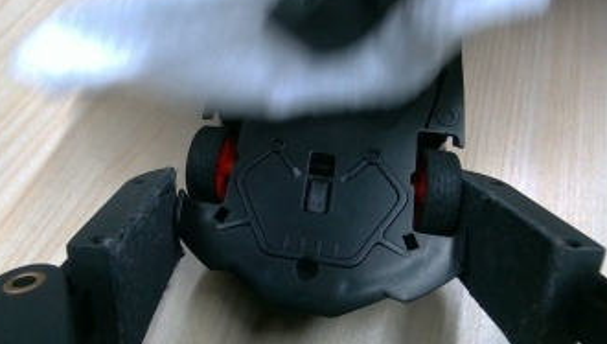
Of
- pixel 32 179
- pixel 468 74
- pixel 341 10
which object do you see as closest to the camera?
pixel 341 10

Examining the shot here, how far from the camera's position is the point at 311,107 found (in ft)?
0.280

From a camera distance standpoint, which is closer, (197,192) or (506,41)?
(197,192)

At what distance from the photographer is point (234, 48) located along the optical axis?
0.082 meters

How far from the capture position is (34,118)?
5.55 inches

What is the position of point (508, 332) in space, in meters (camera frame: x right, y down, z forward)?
(0.037, 0.029, 0.075)

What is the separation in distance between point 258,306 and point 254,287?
0.030 meters

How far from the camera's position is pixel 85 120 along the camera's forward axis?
0.140 metres

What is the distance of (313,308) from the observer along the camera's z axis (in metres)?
0.080

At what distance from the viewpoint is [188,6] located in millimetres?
75

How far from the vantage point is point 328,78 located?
8.4cm

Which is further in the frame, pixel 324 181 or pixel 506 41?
pixel 506 41

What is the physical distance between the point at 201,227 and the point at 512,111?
0.114m

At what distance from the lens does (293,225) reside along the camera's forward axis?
0.083 metres

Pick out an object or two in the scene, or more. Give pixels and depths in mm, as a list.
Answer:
- black toy car (319, 263): 81 mm
- wipe (190, 48): 80 mm

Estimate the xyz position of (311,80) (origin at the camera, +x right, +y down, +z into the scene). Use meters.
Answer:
(0.002, -0.019, 0.084)
